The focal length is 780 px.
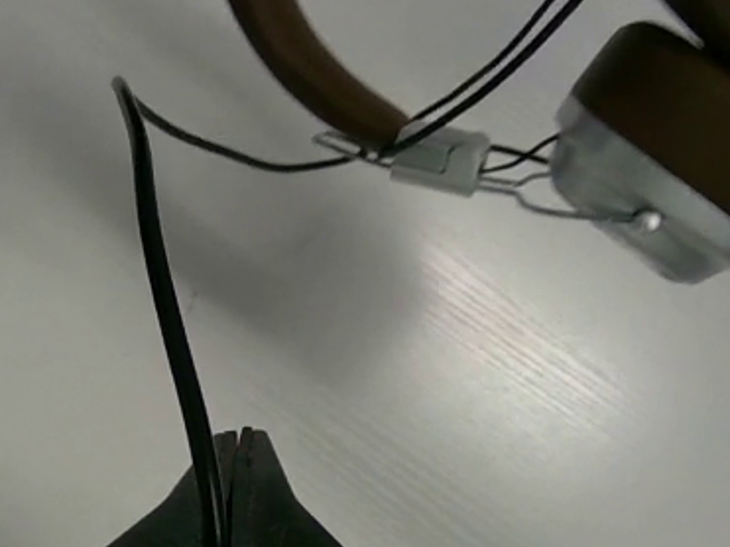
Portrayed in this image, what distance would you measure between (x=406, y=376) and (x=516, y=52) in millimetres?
184

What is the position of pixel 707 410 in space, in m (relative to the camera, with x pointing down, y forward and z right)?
(0.074, 0.431, 0.181)

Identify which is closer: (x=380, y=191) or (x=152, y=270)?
(x=152, y=270)

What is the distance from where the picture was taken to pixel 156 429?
1.209ft

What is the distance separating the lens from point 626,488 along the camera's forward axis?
0.415 m

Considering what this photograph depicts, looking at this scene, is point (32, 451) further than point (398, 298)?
No

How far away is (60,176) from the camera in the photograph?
378 millimetres

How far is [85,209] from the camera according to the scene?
37.8 centimetres

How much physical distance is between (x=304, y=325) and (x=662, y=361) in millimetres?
192

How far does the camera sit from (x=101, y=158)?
15.10 inches

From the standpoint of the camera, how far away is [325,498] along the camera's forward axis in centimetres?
38.1

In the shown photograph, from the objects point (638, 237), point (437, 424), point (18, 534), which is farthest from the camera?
point (437, 424)

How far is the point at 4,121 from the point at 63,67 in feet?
0.132

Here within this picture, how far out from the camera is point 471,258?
417 mm

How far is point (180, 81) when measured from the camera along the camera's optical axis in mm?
398

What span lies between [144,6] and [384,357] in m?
0.217

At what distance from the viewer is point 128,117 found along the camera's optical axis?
1.269ft

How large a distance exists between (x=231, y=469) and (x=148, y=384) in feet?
0.886

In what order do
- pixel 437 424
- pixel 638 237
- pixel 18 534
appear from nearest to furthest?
pixel 638 237, pixel 18 534, pixel 437 424

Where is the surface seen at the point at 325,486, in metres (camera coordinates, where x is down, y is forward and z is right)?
(0.107, 0.382, -0.020)

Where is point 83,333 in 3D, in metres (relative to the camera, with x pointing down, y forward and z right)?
(0.029, 0.368, -0.138)

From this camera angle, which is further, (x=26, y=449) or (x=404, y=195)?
(x=404, y=195)

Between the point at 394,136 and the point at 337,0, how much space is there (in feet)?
0.674
